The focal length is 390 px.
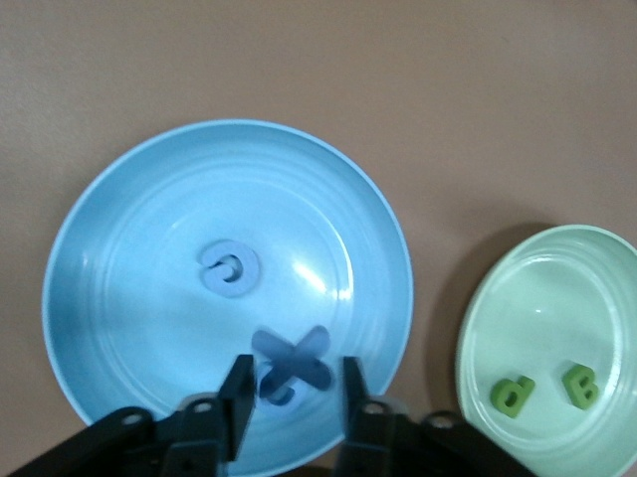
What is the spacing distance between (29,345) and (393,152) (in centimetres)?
24.2

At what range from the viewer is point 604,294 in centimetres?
30.2

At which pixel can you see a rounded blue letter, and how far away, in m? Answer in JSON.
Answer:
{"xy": [229, 268], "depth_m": 0.222}

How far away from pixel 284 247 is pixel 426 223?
4.08 inches

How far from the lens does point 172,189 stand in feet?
0.702

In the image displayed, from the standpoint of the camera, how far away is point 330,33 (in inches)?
9.80

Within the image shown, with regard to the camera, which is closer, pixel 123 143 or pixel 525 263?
pixel 123 143

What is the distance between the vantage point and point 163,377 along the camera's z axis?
0.216 m

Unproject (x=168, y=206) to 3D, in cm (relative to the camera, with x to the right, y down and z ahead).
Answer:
(-8.6, -2.1, 21.5)

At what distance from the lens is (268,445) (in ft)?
0.733

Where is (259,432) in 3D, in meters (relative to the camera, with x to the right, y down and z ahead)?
(-0.037, 0.112, 0.225)

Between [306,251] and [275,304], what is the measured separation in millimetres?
37

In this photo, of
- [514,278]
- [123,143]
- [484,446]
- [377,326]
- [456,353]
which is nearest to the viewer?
[484,446]

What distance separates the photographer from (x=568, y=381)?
292mm

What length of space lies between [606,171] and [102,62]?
37.7 centimetres

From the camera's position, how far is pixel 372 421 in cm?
11.2

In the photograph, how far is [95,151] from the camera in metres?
0.211

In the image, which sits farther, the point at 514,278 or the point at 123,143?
the point at 514,278
